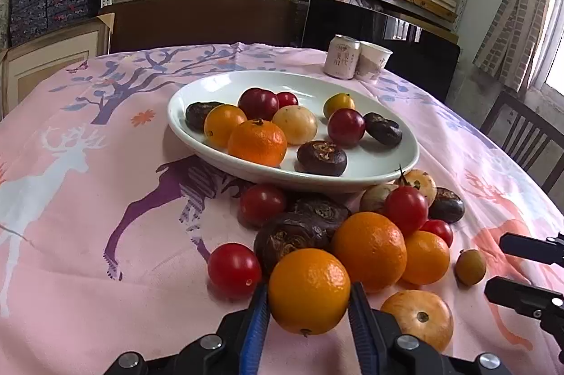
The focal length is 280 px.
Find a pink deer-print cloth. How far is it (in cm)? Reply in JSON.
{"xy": [88, 221], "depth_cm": 15.2}
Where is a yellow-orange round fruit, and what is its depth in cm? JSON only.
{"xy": [308, 292], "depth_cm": 10.4}
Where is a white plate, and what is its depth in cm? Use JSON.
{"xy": [373, 164], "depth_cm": 26.3}
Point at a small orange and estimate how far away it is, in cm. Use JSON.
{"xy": [368, 243], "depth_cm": 14.2}
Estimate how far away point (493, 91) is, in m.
1.208
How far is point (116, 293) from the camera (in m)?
0.126
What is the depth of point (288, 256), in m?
0.116
